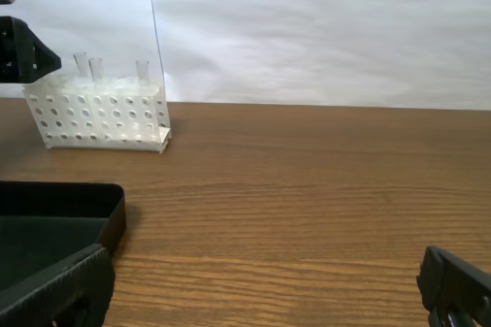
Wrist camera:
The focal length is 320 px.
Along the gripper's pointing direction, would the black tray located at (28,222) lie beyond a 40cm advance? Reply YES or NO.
NO
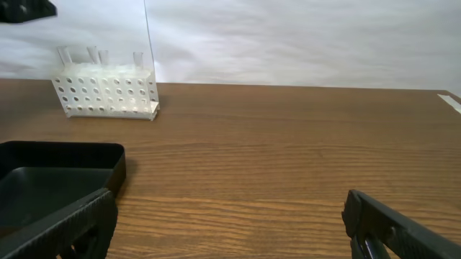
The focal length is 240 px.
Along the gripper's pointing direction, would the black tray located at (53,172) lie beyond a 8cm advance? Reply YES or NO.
YES
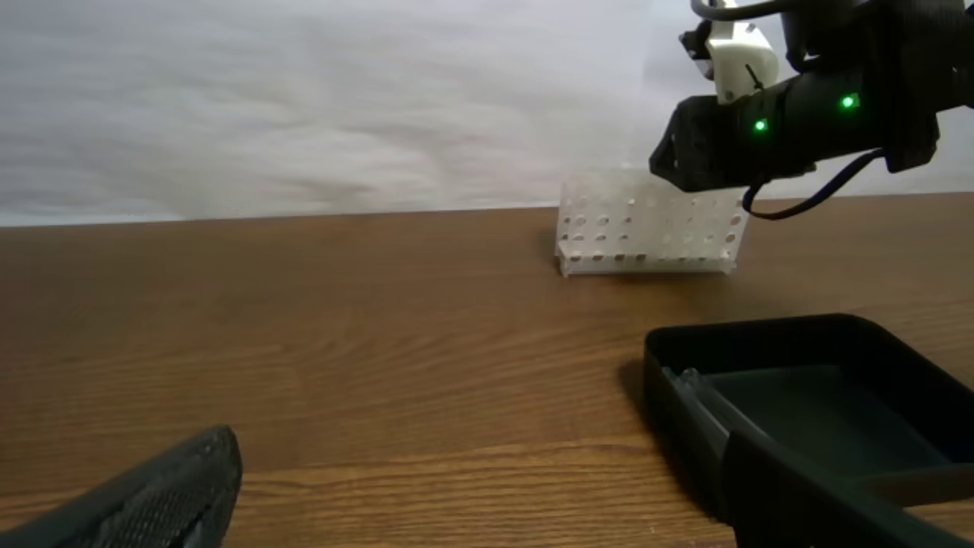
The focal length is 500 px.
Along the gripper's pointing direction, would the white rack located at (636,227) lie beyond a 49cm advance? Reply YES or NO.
NO
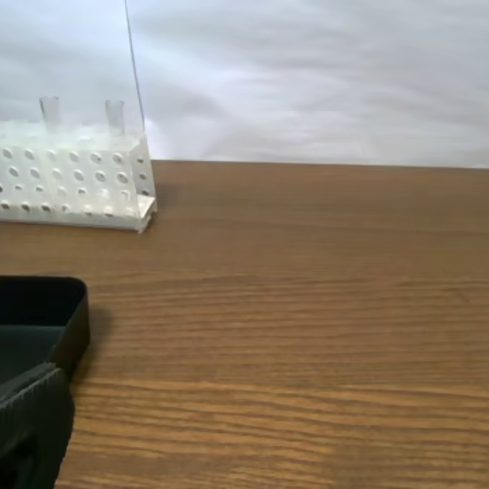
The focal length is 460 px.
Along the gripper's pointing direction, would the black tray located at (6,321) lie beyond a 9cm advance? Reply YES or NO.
YES
